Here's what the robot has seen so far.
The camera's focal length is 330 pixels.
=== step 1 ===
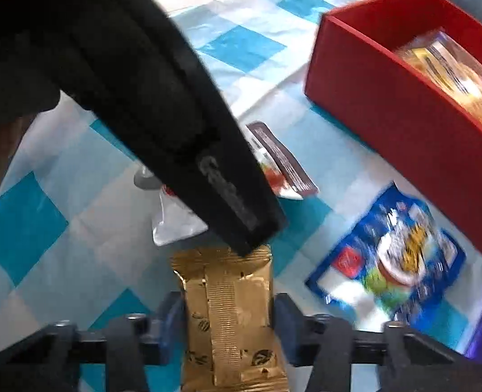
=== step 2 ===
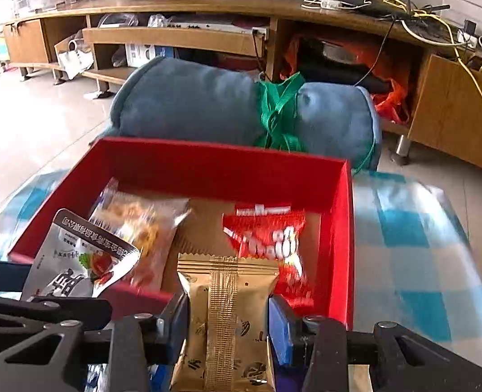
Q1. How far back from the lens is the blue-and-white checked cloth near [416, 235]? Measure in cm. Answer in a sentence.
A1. The camera depth at the blue-and-white checked cloth near [416, 235] is 33.7 cm.

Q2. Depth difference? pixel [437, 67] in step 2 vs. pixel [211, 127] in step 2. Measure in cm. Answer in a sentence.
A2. Seen from the camera, pixel [437, 67] in step 2 lies further off than pixel [211, 127] in step 2 by about 24.0 cm.

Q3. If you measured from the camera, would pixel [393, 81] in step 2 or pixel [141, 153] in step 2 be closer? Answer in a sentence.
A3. Of pixel [393, 81] in step 2 and pixel [141, 153] in step 2, the camera is closer to pixel [141, 153] in step 2.

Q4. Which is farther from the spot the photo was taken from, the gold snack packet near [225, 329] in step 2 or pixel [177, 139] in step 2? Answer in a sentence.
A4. Of the gold snack packet near [225, 329] in step 2 and pixel [177, 139] in step 2, the more distant from the viewpoint is pixel [177, 139] in step 2.

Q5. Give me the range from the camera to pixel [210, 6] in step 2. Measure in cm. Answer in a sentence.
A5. The camera sees pixel [210, 6] in step 2 at a depth of 79.0 cm.

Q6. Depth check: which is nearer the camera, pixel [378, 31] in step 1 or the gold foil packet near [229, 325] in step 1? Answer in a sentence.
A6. Between pixel [378, 31] in step 1 and the gold foil packet near [229, 325] in step 1, the one closer to the camera is the gold foil packet near [229, 325] in step 1.

